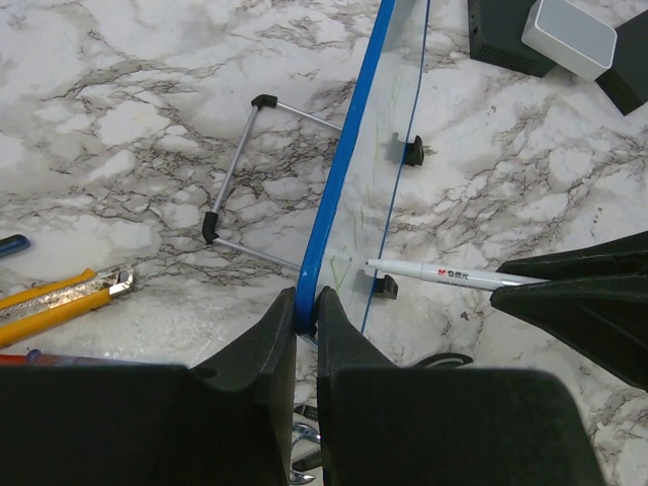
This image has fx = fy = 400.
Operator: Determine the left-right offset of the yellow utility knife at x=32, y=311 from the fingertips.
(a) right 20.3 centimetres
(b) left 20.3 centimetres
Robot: (b) left 20.3 centimetres
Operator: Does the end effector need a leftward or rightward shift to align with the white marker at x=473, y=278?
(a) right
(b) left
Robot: (a) right
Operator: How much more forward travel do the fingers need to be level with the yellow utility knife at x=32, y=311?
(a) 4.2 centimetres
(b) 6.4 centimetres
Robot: (b) 6.4 centimetres
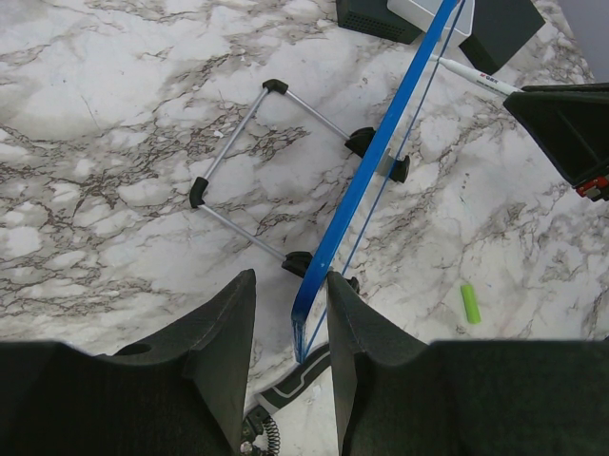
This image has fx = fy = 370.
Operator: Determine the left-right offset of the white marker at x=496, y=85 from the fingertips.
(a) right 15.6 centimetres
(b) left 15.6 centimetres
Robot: (a) right 15.6 centimetres
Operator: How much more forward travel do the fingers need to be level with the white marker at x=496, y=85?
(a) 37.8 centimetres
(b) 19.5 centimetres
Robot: (b) 19.5 centimetres
